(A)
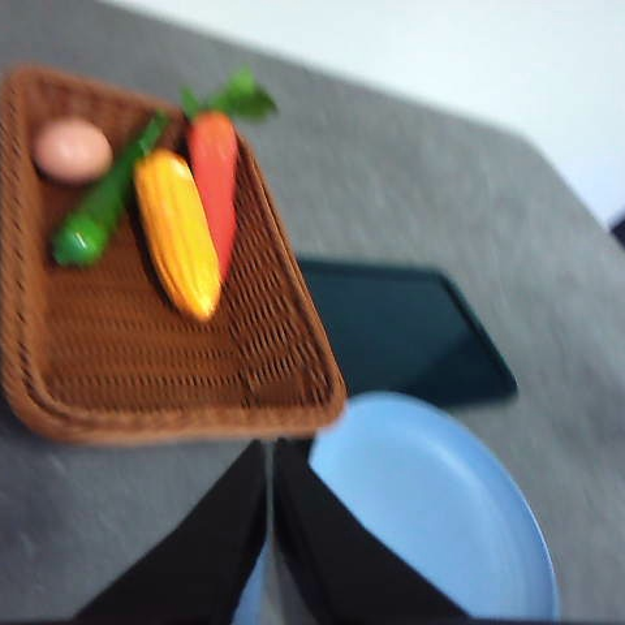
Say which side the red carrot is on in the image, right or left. left
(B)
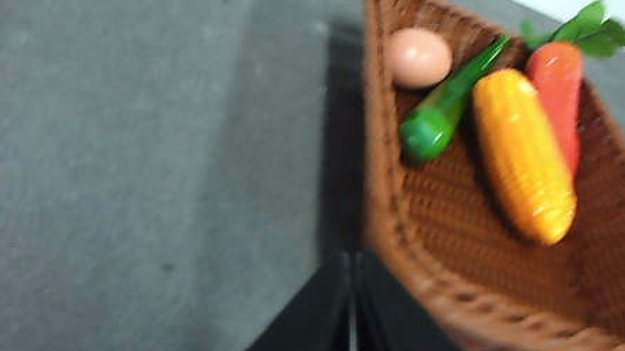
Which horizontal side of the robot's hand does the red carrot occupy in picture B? right
